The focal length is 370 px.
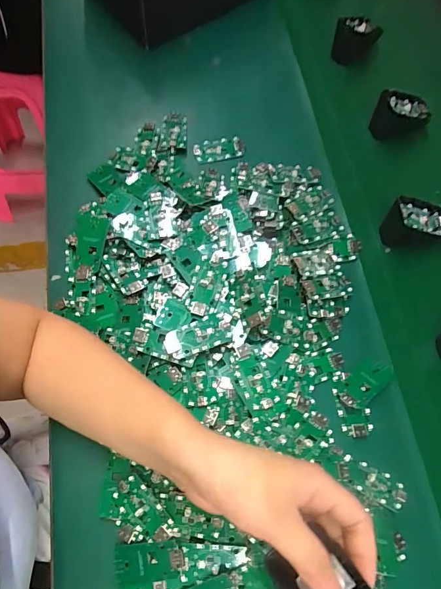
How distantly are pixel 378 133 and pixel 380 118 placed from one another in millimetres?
17

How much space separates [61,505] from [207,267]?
0.267 metres

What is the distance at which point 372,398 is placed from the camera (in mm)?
363

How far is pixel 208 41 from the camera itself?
648mm

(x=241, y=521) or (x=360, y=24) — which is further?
(x=360, y=24)

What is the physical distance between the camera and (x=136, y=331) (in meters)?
0.352

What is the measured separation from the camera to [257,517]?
182 mm

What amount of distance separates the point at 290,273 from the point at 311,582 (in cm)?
28.5

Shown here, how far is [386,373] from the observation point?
1.239ft

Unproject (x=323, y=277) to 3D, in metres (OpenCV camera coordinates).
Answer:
(0.104, -0.009, 0.417)

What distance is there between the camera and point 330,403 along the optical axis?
360 millimetres

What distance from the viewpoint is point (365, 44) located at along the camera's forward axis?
0.650 m

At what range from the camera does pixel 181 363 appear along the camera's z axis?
1.132 feet

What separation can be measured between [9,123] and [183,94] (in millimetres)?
1185

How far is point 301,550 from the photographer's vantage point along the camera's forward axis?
0.177 m

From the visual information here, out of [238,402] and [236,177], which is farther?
[236,177]

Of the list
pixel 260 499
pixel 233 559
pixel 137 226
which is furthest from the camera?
pixel 137 226

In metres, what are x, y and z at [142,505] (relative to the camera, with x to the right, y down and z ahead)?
(-0.067, 0.183, 0.281)

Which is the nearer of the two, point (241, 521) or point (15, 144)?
point (241, 521)

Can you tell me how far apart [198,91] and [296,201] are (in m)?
0.377

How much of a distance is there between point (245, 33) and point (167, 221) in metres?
0.414

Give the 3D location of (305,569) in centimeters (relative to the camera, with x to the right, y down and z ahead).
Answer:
(4.7, 14.9, 17.5)

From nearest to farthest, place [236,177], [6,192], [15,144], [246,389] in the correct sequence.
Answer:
[246,389] → [236,177] → [6,192] → [15,144]
